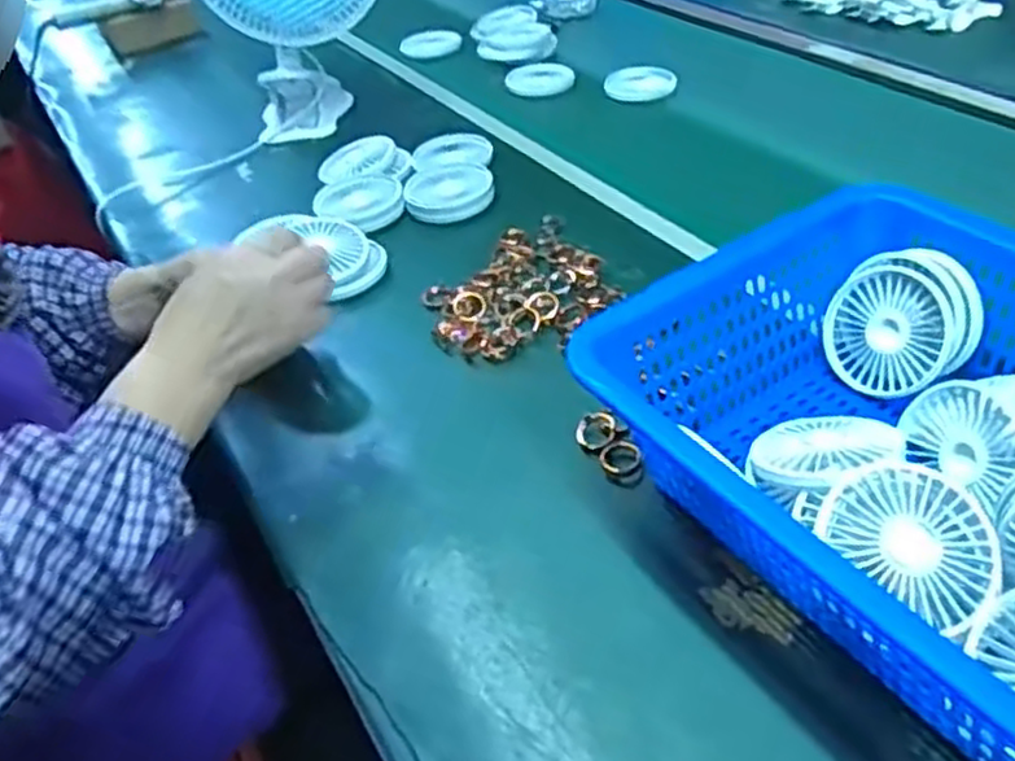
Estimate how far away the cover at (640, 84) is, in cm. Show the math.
Edge pixels: (603, 87), (677, 82)
True size ~ 9.4 cm
Size in the image = sqrt((677 - 603)**2 + (87 - 82)**2) = 74 px
Focal length ~ 860 px
Depth = focal length * true size / size in the image = 860 * 9.4 / 74 = 109.2 cm
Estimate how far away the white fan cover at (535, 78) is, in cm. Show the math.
Edge pixels: (504, 84), (575, 76)
True size ~ 9.4 cm
Size in the image = sqrt((575 - 504)**2 + (84 - 76)**2) = 71 px
Depth = focal length * true size / size in the image = 860 * 9.4 / 71 = 113.9 cm
